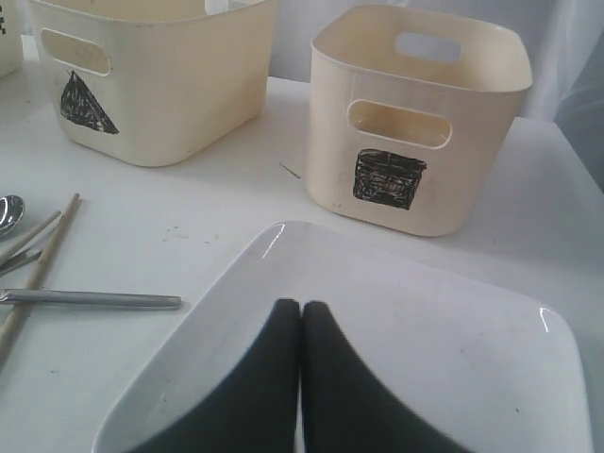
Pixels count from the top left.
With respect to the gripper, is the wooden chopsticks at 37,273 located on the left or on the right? left
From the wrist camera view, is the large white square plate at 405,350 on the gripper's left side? Nope.
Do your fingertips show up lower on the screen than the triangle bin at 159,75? Yep.
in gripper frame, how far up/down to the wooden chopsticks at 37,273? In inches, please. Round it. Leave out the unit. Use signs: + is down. 4
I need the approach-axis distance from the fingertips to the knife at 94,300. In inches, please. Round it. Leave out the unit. 7
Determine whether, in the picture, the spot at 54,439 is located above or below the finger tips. Below.
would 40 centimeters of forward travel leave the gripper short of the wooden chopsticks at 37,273 Nope.
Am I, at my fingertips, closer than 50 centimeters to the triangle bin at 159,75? Yep.
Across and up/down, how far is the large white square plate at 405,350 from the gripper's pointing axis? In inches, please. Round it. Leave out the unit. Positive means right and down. 3, 5
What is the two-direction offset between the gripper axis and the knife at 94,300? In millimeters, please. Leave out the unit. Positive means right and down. -139, 101
